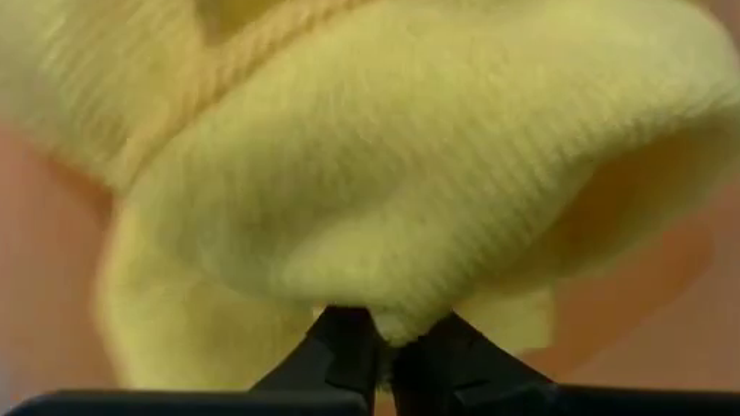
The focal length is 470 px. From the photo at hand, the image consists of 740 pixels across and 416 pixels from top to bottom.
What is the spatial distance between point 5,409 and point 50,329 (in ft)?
0.151

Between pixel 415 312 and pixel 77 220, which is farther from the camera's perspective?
pixel 77 220

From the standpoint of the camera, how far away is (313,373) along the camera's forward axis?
0.204ft

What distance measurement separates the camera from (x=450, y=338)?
74 millimetres

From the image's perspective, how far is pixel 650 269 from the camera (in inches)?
7.60

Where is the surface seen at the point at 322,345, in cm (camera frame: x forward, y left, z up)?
(7.0, 0.7, -2.1)

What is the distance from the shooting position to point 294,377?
0.061m

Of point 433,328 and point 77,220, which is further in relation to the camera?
point 77,220

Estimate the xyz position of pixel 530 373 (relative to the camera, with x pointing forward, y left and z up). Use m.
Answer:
(0.066, -0.022, -0.023)

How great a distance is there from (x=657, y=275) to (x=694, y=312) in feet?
0.079

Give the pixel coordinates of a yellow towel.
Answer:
(455, 201)

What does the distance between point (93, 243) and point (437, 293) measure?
157 millimetres

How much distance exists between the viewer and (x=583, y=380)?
20.1 centimetres

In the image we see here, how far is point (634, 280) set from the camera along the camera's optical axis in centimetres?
19.3

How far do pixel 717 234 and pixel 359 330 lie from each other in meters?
0.182

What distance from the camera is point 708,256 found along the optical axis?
7.66 inches

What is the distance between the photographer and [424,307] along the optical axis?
8.1cm

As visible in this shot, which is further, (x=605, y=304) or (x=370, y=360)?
(x=605, y=304)
